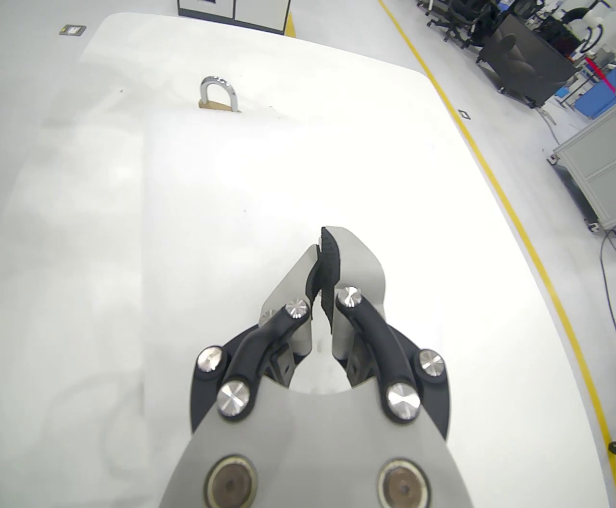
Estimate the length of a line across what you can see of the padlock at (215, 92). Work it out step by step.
Actual size ≈ 4.3 cm
Endpoints: (200, 91), (235, 95)
Apparent size = √((235 - 200)² + (95 - 91)²) = 35 px
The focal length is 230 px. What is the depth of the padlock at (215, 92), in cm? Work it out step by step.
Distance from the camera = focal length · actual size / apparent size = 230 · 4.3 / 35 = 28.3 cm
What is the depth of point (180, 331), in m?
0.166
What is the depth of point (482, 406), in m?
0.207
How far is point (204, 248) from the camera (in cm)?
20.0
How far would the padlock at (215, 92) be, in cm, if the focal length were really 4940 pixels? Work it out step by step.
Distance from the camera = focal length · actual size / apparent size = 4940 · 4.3 / 35 = 606.9 cm
